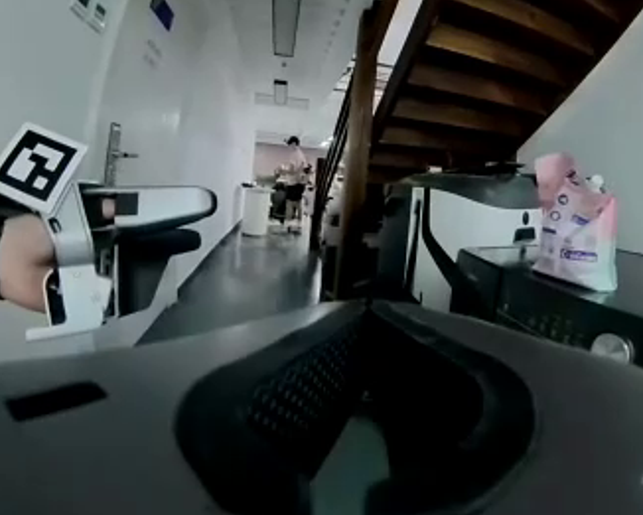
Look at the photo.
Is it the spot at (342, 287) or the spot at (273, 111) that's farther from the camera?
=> the spot at (273, 111)
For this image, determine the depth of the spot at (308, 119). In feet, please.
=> 14.2 feet
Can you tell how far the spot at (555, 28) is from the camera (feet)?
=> 3.2 feet
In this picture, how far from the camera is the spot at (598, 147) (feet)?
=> 4.2 feet
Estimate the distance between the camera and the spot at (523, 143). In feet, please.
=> 6.1 feet
